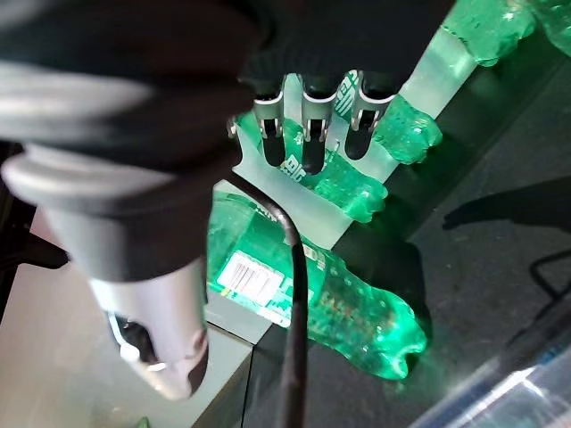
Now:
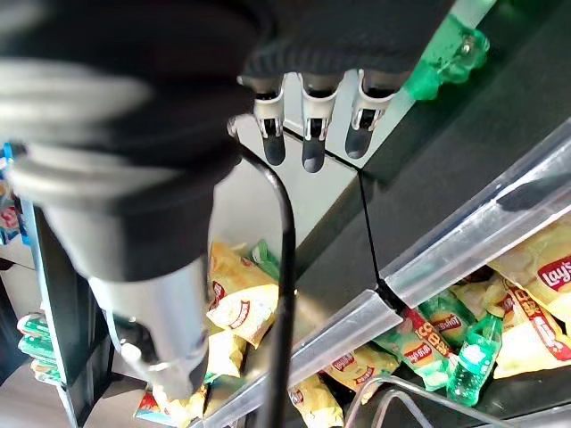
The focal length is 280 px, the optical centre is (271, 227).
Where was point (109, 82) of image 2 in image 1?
on the gripper
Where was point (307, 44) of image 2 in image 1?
on the gripper
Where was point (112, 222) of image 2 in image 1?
on the gripper
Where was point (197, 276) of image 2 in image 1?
on the gripper
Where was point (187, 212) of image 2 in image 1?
on the gripper
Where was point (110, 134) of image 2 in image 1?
on the gripper
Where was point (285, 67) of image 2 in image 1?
on the gripper
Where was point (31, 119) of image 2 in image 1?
on the gripper
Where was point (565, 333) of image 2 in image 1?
out of view
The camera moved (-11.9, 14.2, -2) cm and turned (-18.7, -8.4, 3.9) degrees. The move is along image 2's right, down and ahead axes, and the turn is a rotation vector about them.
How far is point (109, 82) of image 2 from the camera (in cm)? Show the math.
Same point in image 1: it moves with the camera, so can't triangulate
Depth by eye ≈ 4.4 cm
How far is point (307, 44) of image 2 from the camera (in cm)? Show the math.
Same point in image 1: it moves with the camera, so can't triangulate
Depth by eye ≈ 6.9 cm
